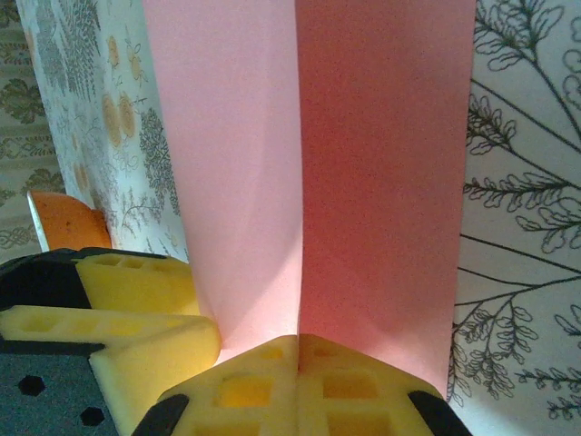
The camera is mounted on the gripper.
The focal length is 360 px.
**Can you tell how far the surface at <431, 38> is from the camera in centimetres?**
Around 6.8 cm.

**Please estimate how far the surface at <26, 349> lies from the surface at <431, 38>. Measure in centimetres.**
Straight line: 12.0 cm.

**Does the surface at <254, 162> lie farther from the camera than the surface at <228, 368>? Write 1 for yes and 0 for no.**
1

